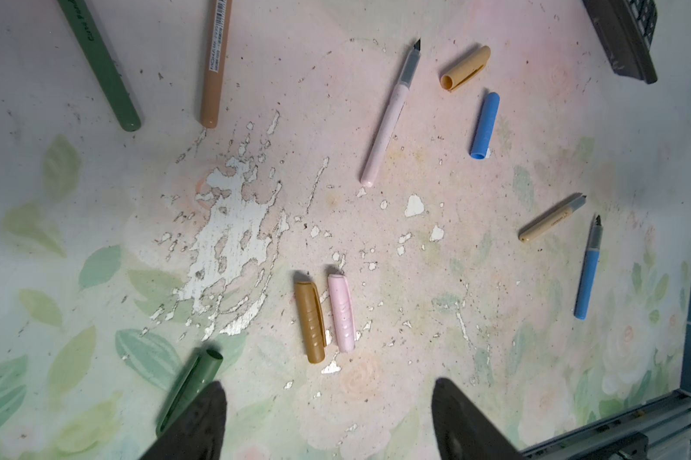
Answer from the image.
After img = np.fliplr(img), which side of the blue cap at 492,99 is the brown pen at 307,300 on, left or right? right
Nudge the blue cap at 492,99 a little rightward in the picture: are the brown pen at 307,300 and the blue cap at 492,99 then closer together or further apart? further apart
